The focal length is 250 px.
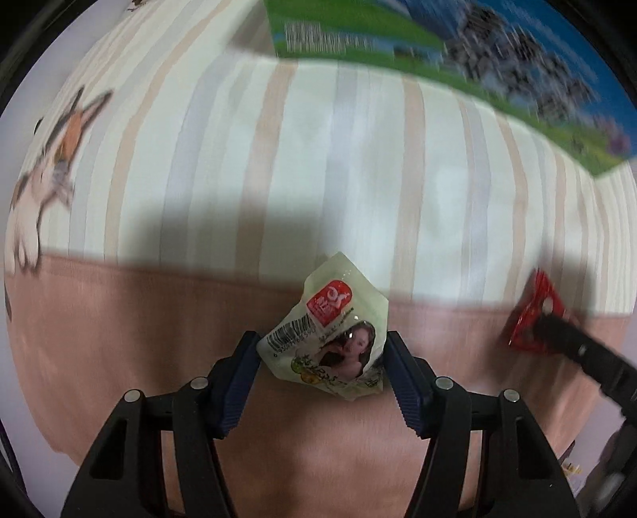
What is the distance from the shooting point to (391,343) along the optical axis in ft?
0.33

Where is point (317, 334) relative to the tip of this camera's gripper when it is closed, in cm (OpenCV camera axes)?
(-0.1, -0.9, -3.3)

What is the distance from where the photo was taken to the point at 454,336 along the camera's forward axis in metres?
0.12

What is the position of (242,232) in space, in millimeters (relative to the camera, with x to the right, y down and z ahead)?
(-37, -18, 113)

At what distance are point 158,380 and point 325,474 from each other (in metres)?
0.12

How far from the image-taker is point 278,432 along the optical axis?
11.7 centimetres

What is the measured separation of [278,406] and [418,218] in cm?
12.3

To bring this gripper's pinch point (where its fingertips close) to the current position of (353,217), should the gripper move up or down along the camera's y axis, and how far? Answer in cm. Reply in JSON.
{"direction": "up", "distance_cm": 6.0}

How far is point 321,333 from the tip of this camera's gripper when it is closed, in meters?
0.04

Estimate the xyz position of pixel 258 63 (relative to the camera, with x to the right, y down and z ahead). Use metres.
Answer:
(-0.037, -0.127, 0.107)

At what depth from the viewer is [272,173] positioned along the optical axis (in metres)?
0.11

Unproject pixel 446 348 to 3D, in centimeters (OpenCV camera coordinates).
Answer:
(6.9, 4.3, 11.5)

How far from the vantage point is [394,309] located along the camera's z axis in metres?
0.12

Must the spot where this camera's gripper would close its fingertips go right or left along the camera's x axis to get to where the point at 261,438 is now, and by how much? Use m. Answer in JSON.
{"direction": "left", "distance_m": 0.034}

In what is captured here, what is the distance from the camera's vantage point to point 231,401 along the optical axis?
7.2 cm

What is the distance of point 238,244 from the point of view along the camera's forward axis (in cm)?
11.3

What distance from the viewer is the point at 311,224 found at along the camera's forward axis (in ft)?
0.37

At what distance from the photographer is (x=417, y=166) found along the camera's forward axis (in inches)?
4.46

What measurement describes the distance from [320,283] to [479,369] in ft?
0.37

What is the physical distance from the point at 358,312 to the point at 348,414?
0.07 m
